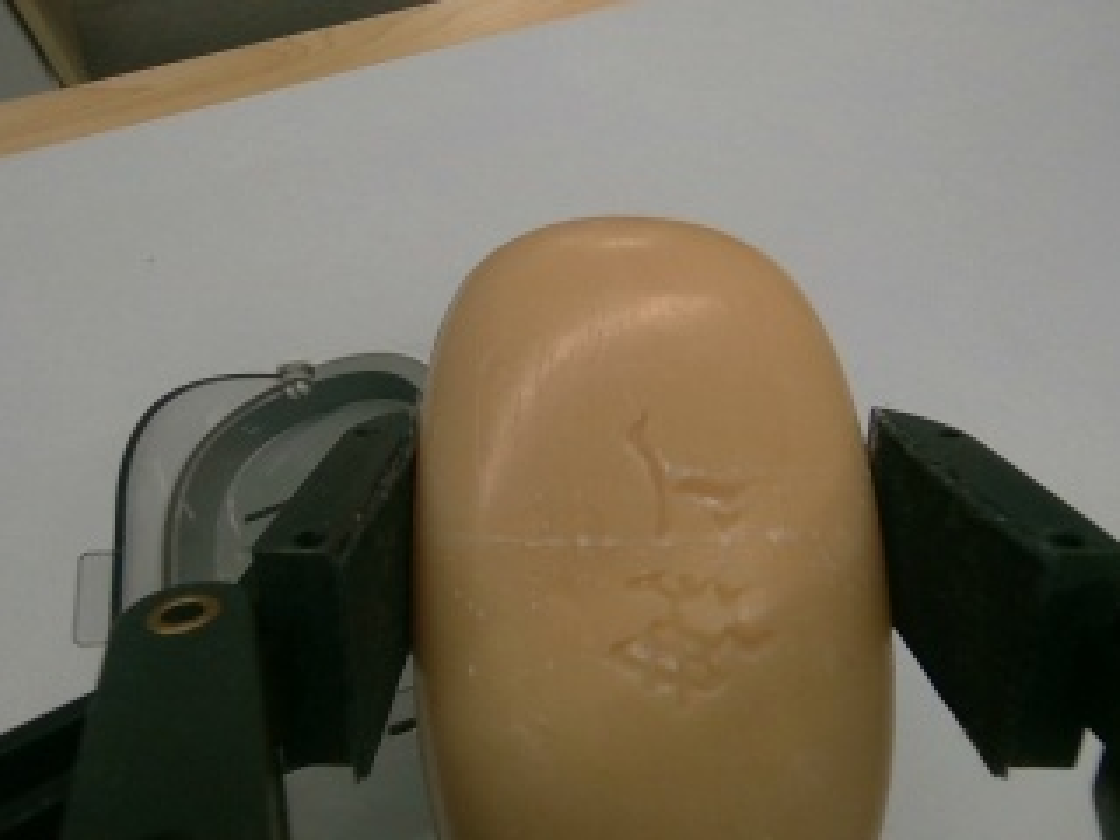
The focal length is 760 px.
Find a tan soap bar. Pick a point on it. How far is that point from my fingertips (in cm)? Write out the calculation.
Where the fingertips would meet: at (632, 470), depth ≈ 11.4 cm
Tan soap bar: at (652, 631), depth ≈ 7.9 cm
Forward = object depth - fingertip depth = 7.9 - 11.4 = -3.5 cm
Right of the fingertips ≈ -0.1 cm
Down from the fingertips ≈ 1.4 cm
Distance = √(forward² + right² + down²) = √((-3.5)² + (-0.1)² + 1.4²) = 3.8 cm
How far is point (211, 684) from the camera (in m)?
0.058
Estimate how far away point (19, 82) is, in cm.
92.0
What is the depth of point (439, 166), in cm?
32.2
